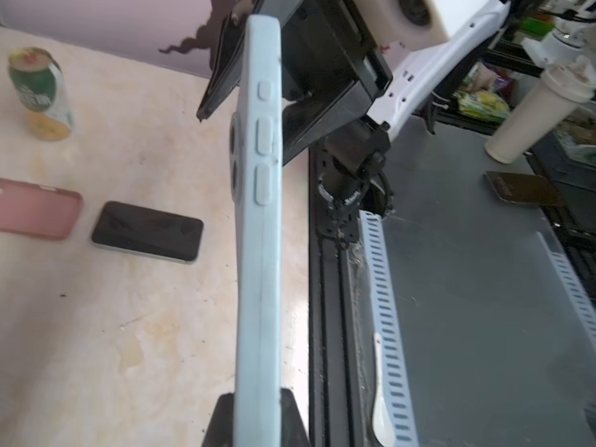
**Given pixel [124, 83] and pixel [51, 117], return the one closer to the camera. Use a full sentence.**
Of the two, pixel [124, 83] and pixel [51, 117], the one nearest the camera is pixel [51, 117].

**Estimate depth: the pink case at [16, 206]. I need it in centimetres. Use a full sentence.**
The z-distance from the camera to the pink case at [16, 206] is 39.4 centimetres.

**in the picture how much farther away pixel [506, 375] is than the cased phone at [259, 254]
I need it in centimetres. Use a full sentence.**
Relative to the camera, pixel [506, 375] is deeper than the cased phone at [259, 254] by 41.8 centimetres.

**depth of pixel [516, 342]
I need it in centimetres. Use a full sentence.**
The photo places pixel [516, 342] at a depth of 53.9 centimetres.

**how far away is the cased phone at [259, 254] from the pink case at [16, 206]
I need it in centimetres. Use a full sentence.**
A straight line from the pink case at [16, 206] to the cased phone at [259, 254] would be 49.6 centimetres long.

